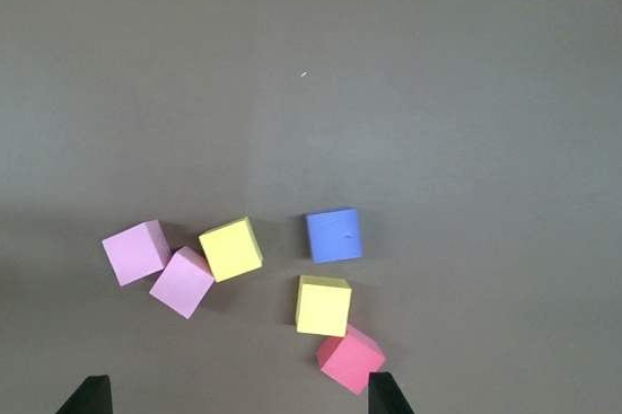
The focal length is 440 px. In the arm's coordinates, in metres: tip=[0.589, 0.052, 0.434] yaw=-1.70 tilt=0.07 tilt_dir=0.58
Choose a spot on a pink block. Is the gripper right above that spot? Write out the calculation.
Pink block: pixel (139, 252)
Spot straight below the gripper: (272, 245)
Offset right in the picture ≈ -0.164 m
Offset up in the picture ≈ 0.002 m
Picture right, in the arm's axes = (cos(yaw), sin(yaw)) = (cos(-1.70), sin(-1.70)) = (-0.129, -0.992)
Picture up, in the arm's axes = (-sin(yaw), cos(yaw)) = (0.992, -0.129)
Move = offset right · picture right + offset up · picture up = -0.164 · (-0.129, -0.992) + 0.002 · (0.992, -0.129) = (0.023, 0.162) m
Target = tip + move = (0.589, 0.052) + (0.023, 0.162) = (0.612, 0.214) m
Distance to move = √(0.023² + 0.162²) = 0.164 m
Lined up (within 0.02 m)? 0.164 ≥ 0.02, so no
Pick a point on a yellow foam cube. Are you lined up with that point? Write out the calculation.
Yellow foam cube: pixel (233, 252)
Spot straight below the gripper: (272, 245)
Offset right in the picture ≈ -0.047 m
Offset up in the picture ≈ 0.000 m
Picture right, in the arm's axes = (cos(yaw), sin(yaw)) = (cos(-1.70), sin(-1.70)) = (-0.129, -0.992)
Picture up, in the arm's axes = (-sin(yaw), cos(yaw)) = (0.992, -0.129)
Move = offset right · picture right + offset up · picture up = -0.047 · (-0.129, -0.992) + 0.000 · (0.992, -0.129) = (0.006, 0.047) m
Target = tip + move = (0.589, 0.052) + (0.006, 0.047) = (0.595, 0.099) m
Distance to move = √(0.006² + 0.047²) = 0.047 m
Lined up (within 0.02 m)? 0.047 ≥ 0.02, so no
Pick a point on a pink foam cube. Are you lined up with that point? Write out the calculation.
Pink foam cube: pixel (184, 282)
Spot straight below the gripper: (272, 245)
Offset right in the picture ≈ -0.109 m
Offset up in the picture ≈ -0.037 m
Picture right, in the arm's axes = (cos(yaw), sin(yaw)) = (cos(-1.70), sin(-1.70)) = (-0.129, -0.992)
Picture up, in the arm's axes = (-sin(yaw), cos(yaw)) = (0.992, -0.129)
Move = offset right · picture right + offset up · picture up = -0.109 · (-0.129, -0.992) + (-0.037) · (0.992, -0.129) = (-0.023, 0.113) m
Target = tip + move = (0.589, 0.052) + (-0.023, 0.113) = (0.566, 0.165) m
Distance to move = √((-0.023)² + 0.113²) = 0.115 m
Lined up (within 0.02 m)? 0.115 ≥ 0.02, so no
